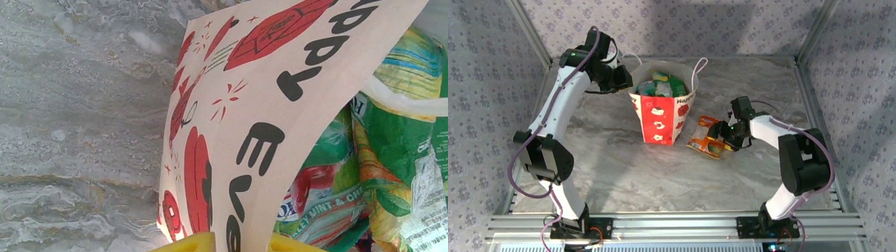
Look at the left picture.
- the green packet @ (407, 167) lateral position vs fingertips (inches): right by 3.2
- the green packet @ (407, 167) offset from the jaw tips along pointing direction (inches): 2.2
